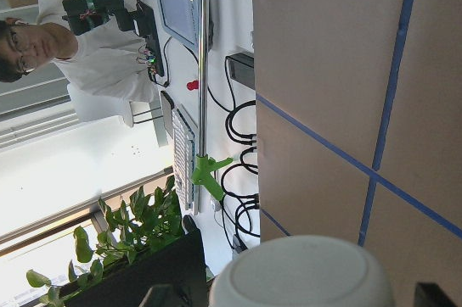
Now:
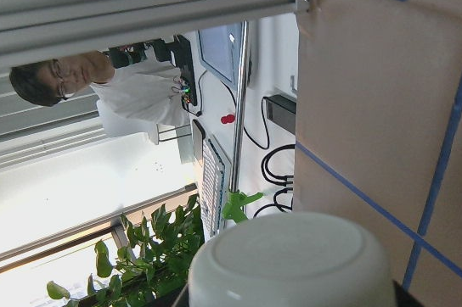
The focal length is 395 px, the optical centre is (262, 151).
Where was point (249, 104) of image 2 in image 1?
[213, 68]
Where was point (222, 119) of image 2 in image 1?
[188, 85]
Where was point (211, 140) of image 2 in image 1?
[180, 110]
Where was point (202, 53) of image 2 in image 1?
[164, 18]
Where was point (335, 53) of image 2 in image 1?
out of view
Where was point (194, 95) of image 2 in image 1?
[160, 65]
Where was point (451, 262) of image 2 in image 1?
[404, 193]
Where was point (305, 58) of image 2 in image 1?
[258, 4]
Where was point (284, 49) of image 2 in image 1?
[242, 4]
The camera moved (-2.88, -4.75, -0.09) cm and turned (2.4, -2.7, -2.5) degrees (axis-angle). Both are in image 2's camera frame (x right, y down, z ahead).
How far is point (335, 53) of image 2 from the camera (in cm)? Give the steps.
Match in image 1: out of view, so can't triangulate
Depth by eye ≈ 47.4 cm
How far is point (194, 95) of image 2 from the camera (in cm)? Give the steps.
Match in image 1: (160, 65)
Lens distortion: small
Without the rotation = (160, 65) rotated by (-2.4, 2.7, 2.5) degrees = (184, 79)
Disparity in y = 79 - 95 = -16 px
Pixels from centre = 79 - 151 = -72 px
Depth = (focal length * move down - pixels from centre * move ahead) / disparity = (395 * (-4.75) - (-72) * (-0.09)) / (-16) = (-1876.25 - 6.48) / (-16) = -1882.73 / (-16) = 117.7 cm
